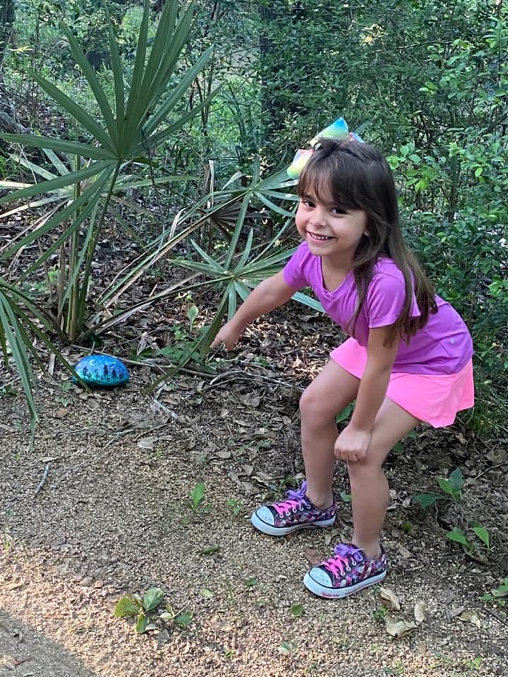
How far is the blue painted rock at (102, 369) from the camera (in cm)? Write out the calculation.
Endpoints: (74, 369), (129, 373)
Physical size ≈ 23.4 cm
Size in pixels = sqrt((129 - 74)^2 + (373 - 369)^2) = 55 px
Focal length ≈ 710 px
Depth = focal length * physical size / size in pixels = 710 * 23.4 / 55 = 302.1 cm
